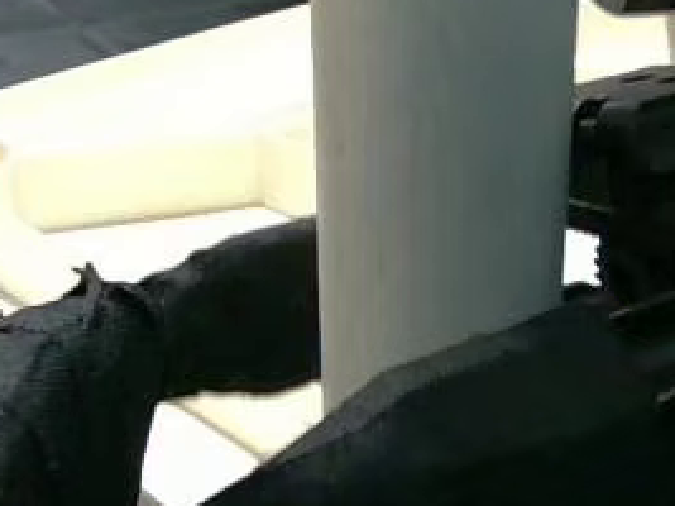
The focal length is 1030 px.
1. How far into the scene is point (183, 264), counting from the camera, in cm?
14.0 centimeters.
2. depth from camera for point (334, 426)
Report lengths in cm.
10.7 centimeters.
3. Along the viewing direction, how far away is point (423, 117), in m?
0.117 meters.
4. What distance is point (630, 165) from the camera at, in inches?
5.6 inches.
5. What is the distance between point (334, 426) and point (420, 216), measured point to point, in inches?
1.1 inches.
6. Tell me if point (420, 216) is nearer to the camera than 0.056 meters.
No.
